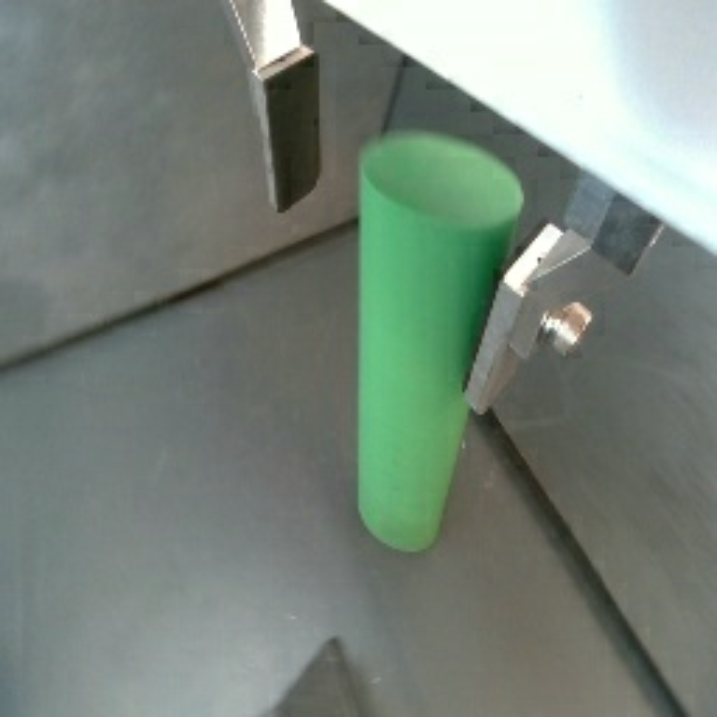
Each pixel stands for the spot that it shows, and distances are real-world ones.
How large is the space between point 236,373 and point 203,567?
0.092 meters

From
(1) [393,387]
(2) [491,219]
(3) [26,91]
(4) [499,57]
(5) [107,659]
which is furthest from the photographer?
(3) [26,91]

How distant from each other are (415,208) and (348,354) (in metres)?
0.177

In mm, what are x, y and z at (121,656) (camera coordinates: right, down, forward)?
(-104, 101, 198)

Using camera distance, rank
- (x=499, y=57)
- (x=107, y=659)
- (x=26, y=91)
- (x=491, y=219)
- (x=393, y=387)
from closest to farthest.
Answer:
(x=499, y=57), (x=491, y=219), (x=393, y=387), (x=107, y=659), (x=26, y=91)

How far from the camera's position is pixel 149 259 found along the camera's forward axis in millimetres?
293

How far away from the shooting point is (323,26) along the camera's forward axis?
0.305m

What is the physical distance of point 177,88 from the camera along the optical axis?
289 mm

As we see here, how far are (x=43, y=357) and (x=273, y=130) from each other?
0.238 metres

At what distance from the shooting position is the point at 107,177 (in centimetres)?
28.0

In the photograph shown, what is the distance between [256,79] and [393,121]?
0.774 feet

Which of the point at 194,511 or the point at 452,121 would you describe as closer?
the point at 194,511

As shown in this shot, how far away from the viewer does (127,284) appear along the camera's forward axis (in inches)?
11.42

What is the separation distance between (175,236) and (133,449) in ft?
0.367

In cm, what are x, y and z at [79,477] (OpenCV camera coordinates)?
(-15.0, 4.8, 24.2)

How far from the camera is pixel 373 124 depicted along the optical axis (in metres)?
0.335

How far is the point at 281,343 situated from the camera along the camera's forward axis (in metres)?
0.288

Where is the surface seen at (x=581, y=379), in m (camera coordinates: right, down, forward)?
(0.116, 0.007, 0.219)

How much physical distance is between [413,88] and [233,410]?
21.9cm

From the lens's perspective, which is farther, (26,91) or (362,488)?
(26,91)

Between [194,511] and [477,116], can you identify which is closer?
[194,511]

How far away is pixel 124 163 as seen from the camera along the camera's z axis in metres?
0.283

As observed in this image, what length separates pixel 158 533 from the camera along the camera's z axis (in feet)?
0.741
